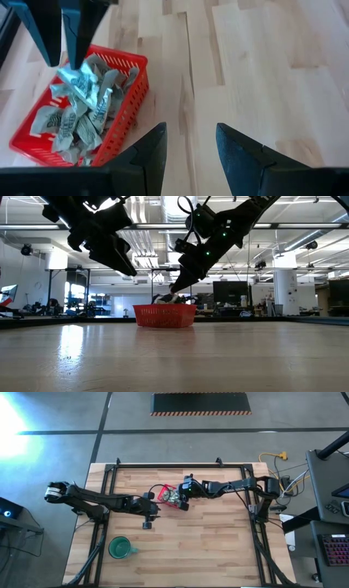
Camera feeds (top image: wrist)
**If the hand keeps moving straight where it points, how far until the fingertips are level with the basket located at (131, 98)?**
93 mm

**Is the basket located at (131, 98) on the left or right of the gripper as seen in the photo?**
Left

